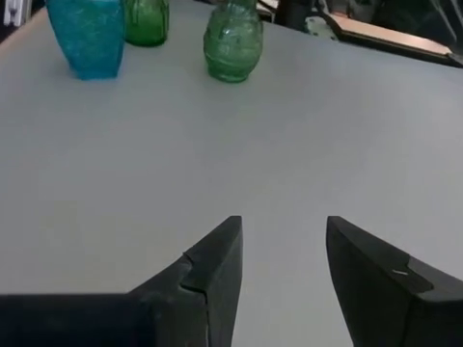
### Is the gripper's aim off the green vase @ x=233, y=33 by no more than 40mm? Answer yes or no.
no

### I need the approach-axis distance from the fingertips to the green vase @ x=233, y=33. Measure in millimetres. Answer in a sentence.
I'd say 302mm.

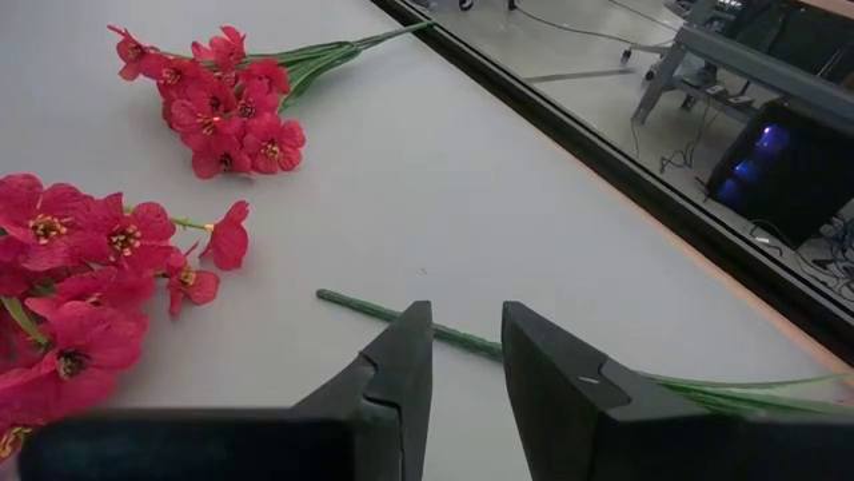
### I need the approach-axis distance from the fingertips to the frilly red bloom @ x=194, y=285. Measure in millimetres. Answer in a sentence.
I'd say 65mm.

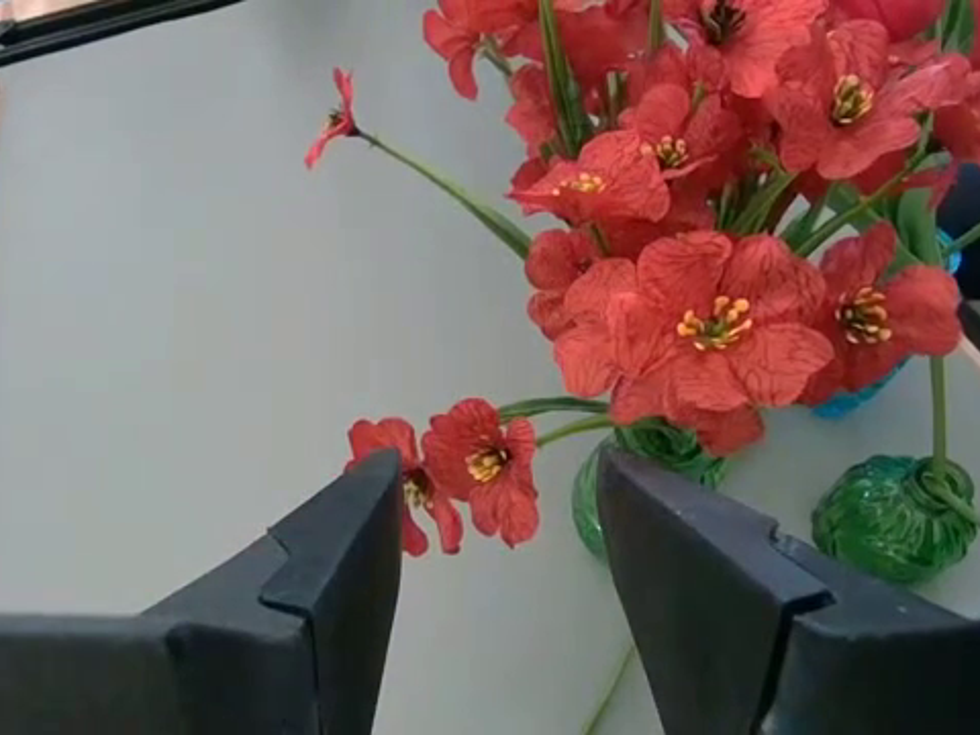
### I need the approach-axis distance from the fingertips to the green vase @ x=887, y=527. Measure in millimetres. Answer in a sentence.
I'd say 187mm.

